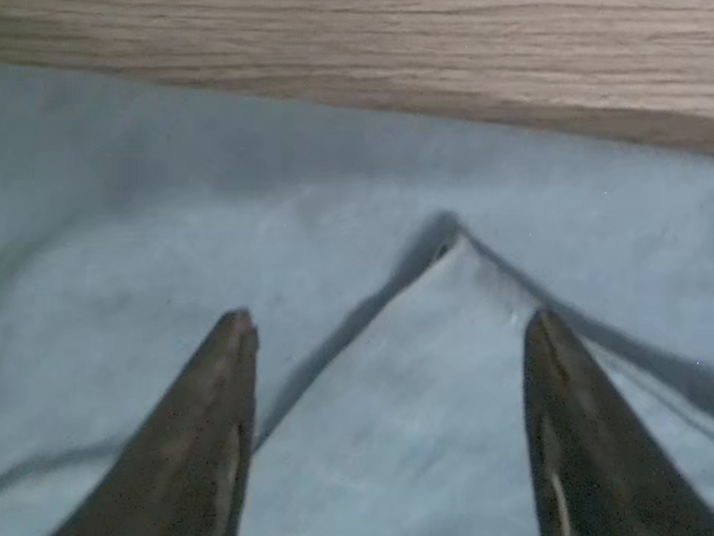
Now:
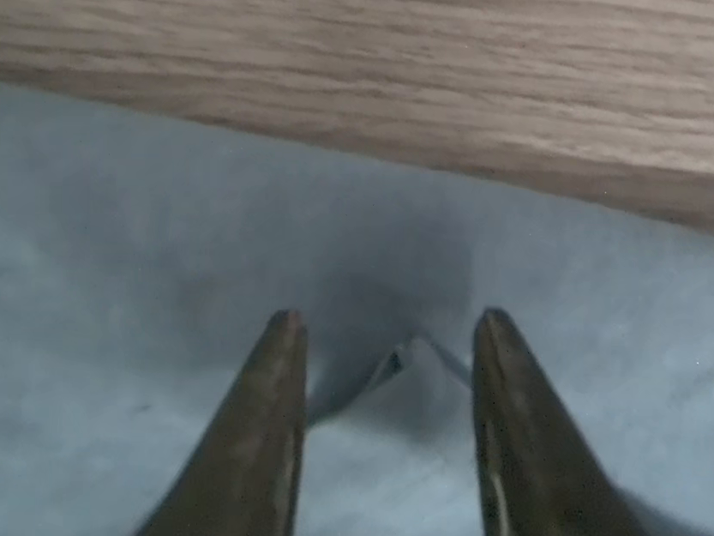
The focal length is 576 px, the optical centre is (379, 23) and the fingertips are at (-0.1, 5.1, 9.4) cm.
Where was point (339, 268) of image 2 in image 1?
[401, 191]
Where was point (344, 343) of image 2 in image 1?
[411, 235]
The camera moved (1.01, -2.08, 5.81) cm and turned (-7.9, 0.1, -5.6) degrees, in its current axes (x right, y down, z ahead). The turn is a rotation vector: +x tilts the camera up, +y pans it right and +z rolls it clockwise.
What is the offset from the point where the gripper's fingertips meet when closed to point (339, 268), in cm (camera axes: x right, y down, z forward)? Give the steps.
Match in image 1: (401, 191)
Lens distortion: small
With the camera's turn undone = (401, 191) rotated by (7.9, -0.1, 5.6) degrees = (387, 109)
Shift in y = 109 - 268 = -159 px
Pixels from centre = 109 - 23 = 86 px
Depth = (focal length * move down - pixels from centre * move ahead) / shift = (576 * (-2.08) - 86 * 5.81) / (-159) = (-1198.08 - 499.66) / (-159) = -1697.74 / (-159) = 10.7 cm
Right of the camera ~ -0.7 cm
Down from the camera ~ 4.3 cm
From the fingertips = (right, down, depth) - fingertips = (-0.7, 4.3, 10.7) - (-0.1, 5.1, 9.4) = (-0.6, -0.8, 1.3) cm
Between the fingers? no
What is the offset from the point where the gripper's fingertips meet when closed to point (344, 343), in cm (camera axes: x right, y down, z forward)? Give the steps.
Match in image 1: (411, 235)
Lens distortion: small
With the camera's turn undone = (411, 235) rotated by (7.9, -0.1, 5.6) degrees = (393, 151)
Shift in y = 151 - 343 = -192 px
Pixels from centre = 151 - 23 = 128 px
Depth = (focal length * move down - pixels from centre * move ahead) / shift = (576 * (-2.08) - 128 * 5.81) / (-192) = (-1198.08 - 743.68) / (-192) = -1941.76 / (-192) = 10.1 cm
Right of the camera ~ -0.6 cm
Down from the camera ~ 5.3 cm
From the fingertips = (right, down, depth) - fingertips = (-0.6, 5.3, 10.1) - (-0.1, 5.1, 9.4) = (-0.5, 0.2, 0.7) cm
Between the fingers? maybe
